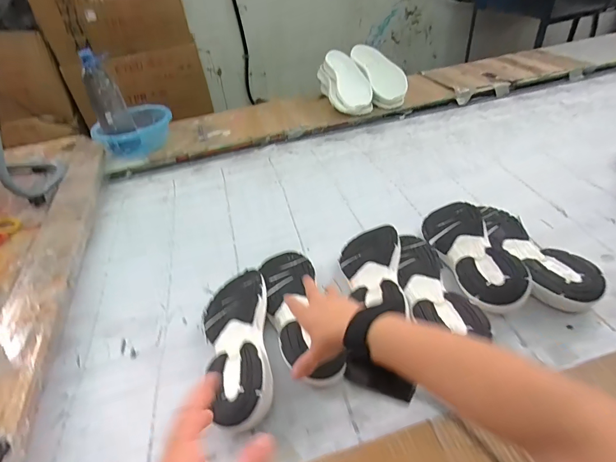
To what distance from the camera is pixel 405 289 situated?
23.04 inches

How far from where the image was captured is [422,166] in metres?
0.910

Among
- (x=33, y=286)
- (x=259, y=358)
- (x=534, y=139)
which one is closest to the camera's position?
(x=259, y=358)

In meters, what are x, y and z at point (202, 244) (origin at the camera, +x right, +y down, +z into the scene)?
(-0.216, 0.027, 0.771)

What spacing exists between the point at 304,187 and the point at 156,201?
36.0cm

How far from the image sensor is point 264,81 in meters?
2.268

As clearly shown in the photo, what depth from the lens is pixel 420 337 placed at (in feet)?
1.093

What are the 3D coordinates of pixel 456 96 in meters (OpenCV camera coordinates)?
(0.445, -0.404, 1.141)

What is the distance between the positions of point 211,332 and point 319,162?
0.554 meters

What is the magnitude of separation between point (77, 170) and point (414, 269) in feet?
2.788

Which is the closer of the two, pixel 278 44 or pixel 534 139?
pixel 534 139

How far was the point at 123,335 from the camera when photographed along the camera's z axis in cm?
61.6

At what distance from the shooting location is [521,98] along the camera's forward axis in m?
1.133

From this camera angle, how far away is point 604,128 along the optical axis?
96.0cm

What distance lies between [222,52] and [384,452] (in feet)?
7.287

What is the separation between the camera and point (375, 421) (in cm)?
46.5

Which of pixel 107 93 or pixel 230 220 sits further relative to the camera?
pixel 107 93

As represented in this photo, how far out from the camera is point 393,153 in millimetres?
957

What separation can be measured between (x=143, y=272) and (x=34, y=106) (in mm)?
1637

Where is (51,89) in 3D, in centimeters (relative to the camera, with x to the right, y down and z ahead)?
(-121.9, -67.1, 177.9)

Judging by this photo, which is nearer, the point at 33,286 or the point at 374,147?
the point at 33,286

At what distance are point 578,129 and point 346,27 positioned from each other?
1589mm

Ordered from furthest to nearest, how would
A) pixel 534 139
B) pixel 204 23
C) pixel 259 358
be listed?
pixel 204 23
pixel 534 139
pixel 259 358
